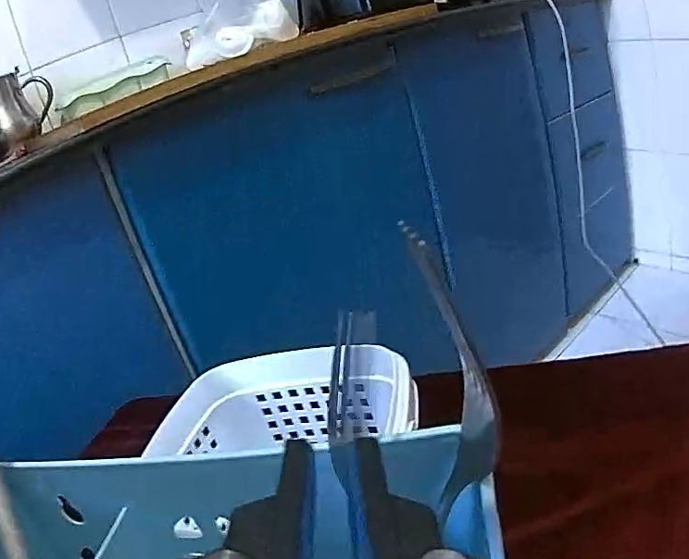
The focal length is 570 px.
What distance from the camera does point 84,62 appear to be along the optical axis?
986 millimetres

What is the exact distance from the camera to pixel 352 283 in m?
0.841

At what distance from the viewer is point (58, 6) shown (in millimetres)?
925

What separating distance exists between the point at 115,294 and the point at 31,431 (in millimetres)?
192

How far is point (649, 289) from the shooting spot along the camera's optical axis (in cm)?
137.1

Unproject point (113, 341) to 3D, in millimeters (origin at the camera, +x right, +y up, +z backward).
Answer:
(-270, -70, -624)

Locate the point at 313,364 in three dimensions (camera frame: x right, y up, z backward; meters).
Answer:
(-0.017, -0.046, -0.306)

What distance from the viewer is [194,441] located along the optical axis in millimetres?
299

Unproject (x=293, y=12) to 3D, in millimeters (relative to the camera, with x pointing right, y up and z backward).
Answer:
(-96, 521, -1017)

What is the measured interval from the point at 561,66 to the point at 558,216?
333 mm

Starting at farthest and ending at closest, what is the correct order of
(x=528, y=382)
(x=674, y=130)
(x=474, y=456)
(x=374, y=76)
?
(x=674, y=130)
(x=374, y=76)
(x=528, y=382)
(x=474, y=456)

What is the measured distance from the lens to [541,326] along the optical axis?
3.977 ft

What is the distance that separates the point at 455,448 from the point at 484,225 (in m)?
0.915

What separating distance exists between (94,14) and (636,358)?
1.107 metres

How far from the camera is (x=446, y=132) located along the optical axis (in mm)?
915

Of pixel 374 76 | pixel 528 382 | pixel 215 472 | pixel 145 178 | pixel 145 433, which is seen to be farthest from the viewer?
pixel 374 76

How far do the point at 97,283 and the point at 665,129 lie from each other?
4.399ft

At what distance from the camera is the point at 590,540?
0.781 ft

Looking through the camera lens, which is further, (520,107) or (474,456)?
(520,107)

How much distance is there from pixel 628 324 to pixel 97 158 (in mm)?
1219

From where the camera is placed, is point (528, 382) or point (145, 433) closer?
point (528, 382)

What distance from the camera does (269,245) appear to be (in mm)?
738

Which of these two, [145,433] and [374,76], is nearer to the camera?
[145,433]
